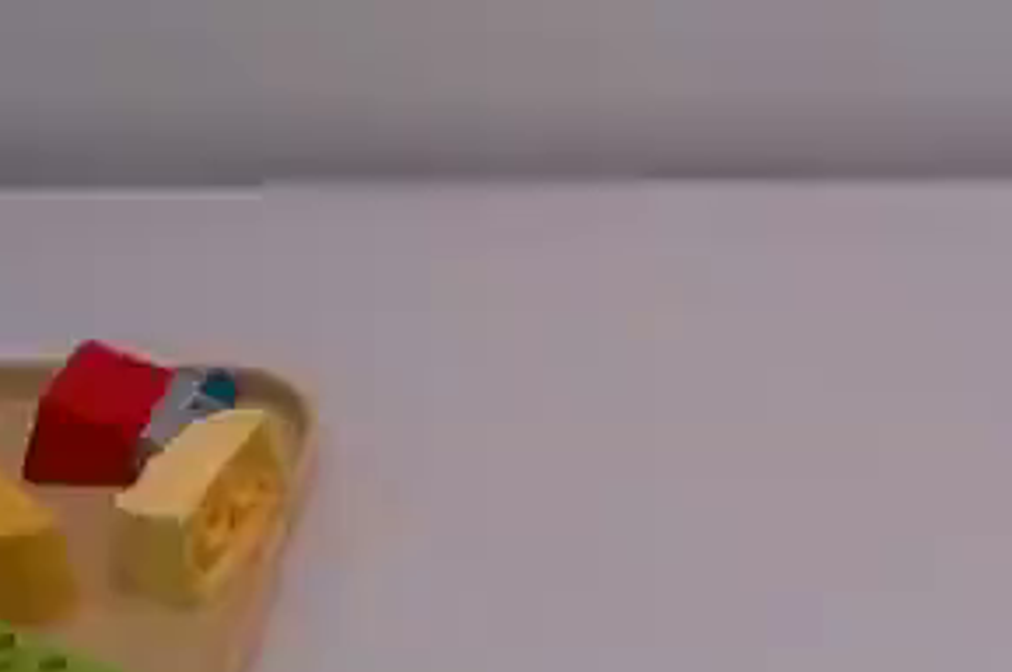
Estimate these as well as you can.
Can you tell me if the pale yellow block at pixel 204,502 is too wide for a gripper that opens to 4 in?
A. Yes B. No
B
Does the pale yellow block at pixel 204,502 need moving right or left to be centred horizontally in the frame?
A. right B. left
A
